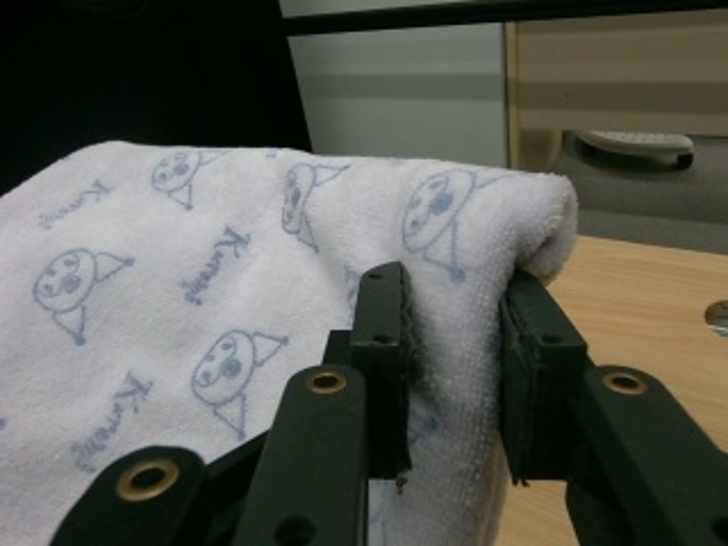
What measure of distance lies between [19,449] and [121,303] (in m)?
0.039

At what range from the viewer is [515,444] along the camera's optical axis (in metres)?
0.079

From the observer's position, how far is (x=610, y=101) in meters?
1.221

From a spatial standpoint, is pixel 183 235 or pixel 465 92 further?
pixel 465 92

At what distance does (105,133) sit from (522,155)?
1082 millimetres

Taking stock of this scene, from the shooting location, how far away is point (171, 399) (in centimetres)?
11.3

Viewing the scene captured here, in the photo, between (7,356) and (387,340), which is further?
(7,356)

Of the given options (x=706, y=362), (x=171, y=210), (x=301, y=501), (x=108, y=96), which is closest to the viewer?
(x=301, y=501)

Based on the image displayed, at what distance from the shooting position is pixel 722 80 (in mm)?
1087

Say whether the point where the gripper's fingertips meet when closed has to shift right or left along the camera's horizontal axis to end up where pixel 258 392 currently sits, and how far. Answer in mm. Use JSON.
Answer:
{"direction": "left", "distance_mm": 39}

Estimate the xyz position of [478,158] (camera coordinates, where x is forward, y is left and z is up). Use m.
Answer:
(1.454, -0.345, 0.343)

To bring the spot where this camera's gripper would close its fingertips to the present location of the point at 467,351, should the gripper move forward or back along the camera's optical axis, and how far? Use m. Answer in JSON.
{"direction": "back", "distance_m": 0.023}

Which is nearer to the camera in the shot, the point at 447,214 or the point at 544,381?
the point at 544,381

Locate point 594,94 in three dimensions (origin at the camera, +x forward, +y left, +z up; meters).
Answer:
(1.229, -0.597, 0.461)

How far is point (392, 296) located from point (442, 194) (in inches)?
0.98

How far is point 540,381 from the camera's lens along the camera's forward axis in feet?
0.238

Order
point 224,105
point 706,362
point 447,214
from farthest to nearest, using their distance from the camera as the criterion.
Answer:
point 224,105 > point 706,362 > point 447,214

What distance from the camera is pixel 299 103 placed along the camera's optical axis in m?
1.433

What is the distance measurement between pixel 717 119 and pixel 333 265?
1.388 m

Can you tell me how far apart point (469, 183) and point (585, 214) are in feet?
5.283

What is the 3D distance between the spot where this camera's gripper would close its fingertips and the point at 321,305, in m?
0.027

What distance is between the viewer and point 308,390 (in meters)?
0.067

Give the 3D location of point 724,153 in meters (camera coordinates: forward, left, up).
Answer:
(1.675, -1.300, 0.431)

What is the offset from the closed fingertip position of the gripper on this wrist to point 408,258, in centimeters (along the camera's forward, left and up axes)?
(-1.4, 0.9, 0.9)

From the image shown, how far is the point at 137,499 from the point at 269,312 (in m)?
0.064

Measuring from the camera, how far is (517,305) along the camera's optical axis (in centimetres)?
8.5

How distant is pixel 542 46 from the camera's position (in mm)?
1222
